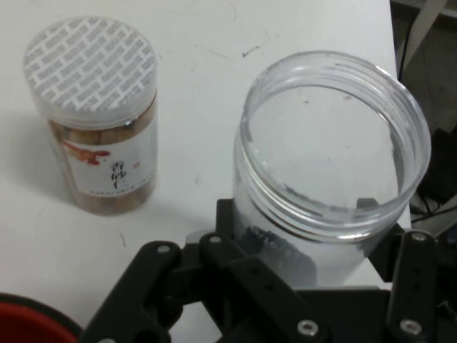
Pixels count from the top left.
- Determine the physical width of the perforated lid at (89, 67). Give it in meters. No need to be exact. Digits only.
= 0.06
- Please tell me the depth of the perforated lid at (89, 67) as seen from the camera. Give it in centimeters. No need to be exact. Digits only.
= 22
